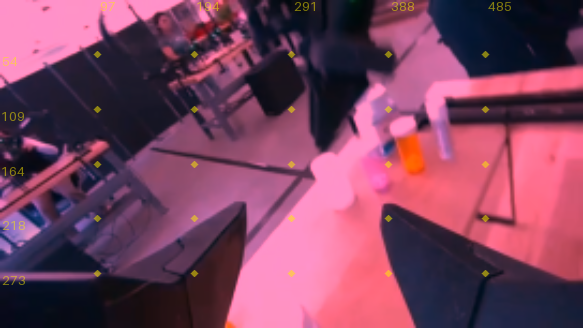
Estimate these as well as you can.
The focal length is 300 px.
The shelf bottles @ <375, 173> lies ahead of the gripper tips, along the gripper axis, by 24 cm.
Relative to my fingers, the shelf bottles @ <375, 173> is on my right.
